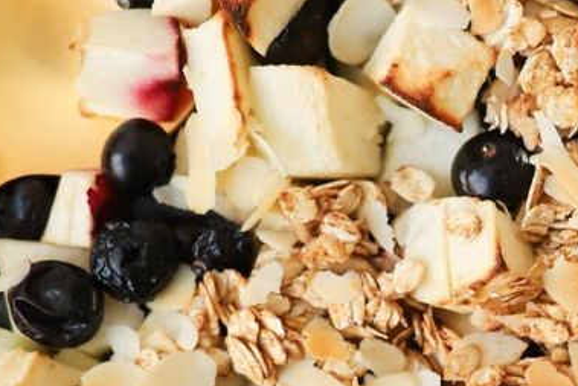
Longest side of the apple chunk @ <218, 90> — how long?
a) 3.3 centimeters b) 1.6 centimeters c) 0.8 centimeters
a) 3.3 centimeters
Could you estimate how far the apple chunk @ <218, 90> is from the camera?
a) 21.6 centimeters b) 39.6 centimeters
b) 39.6 centimeters
